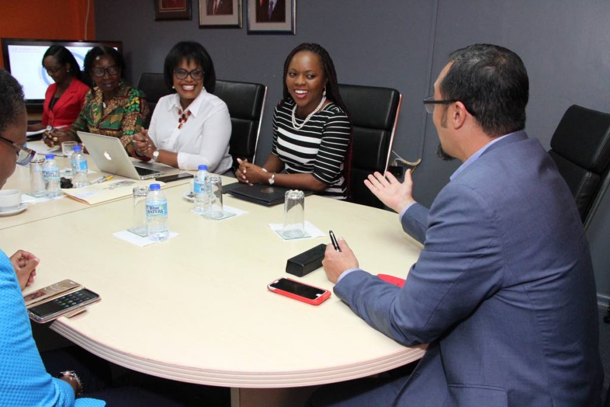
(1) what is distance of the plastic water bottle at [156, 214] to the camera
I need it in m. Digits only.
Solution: 1.73
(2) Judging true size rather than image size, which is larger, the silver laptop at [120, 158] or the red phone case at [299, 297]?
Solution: silver laptop
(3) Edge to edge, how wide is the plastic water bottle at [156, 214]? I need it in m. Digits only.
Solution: 0.05
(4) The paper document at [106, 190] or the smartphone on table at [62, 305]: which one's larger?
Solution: paper document
